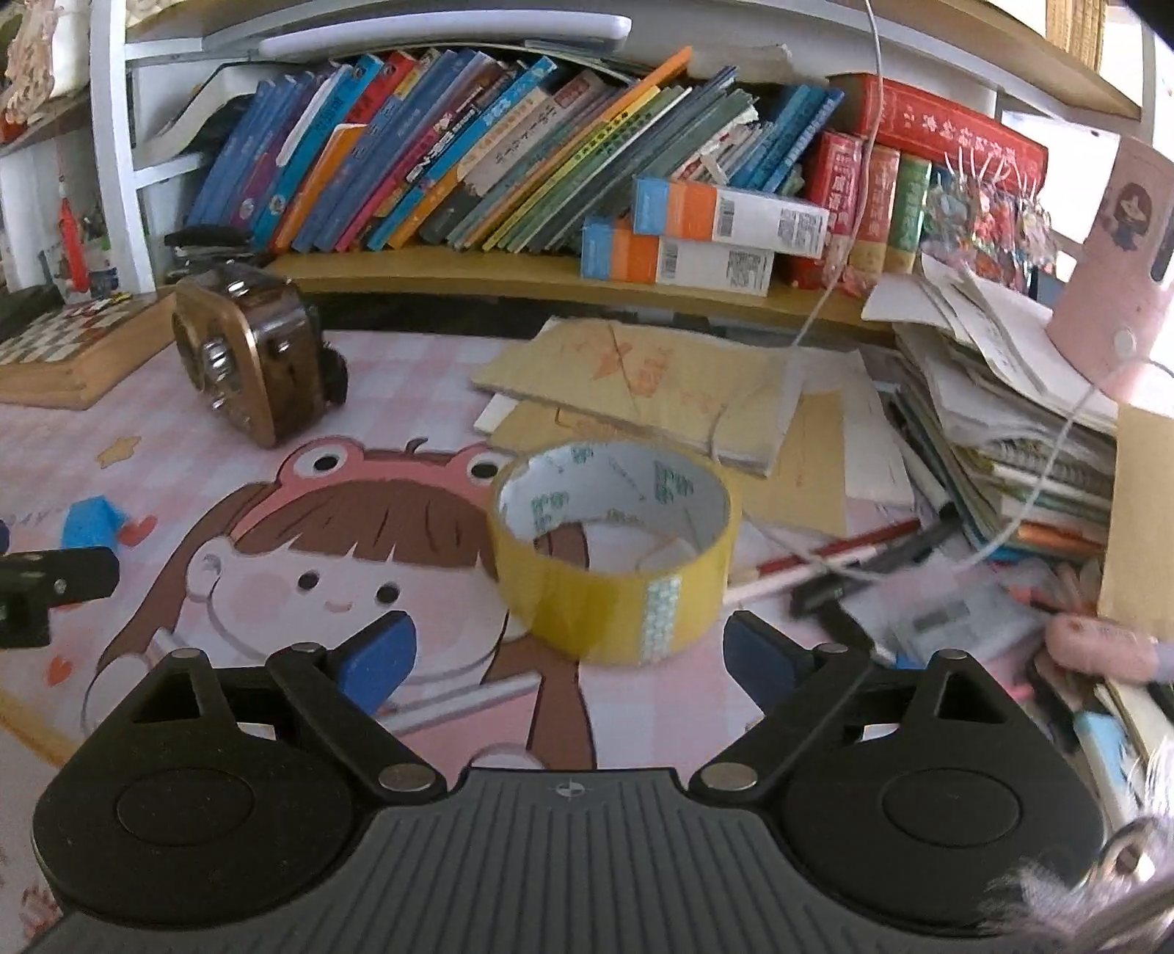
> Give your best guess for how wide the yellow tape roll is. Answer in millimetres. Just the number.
82
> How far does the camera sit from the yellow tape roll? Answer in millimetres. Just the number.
172
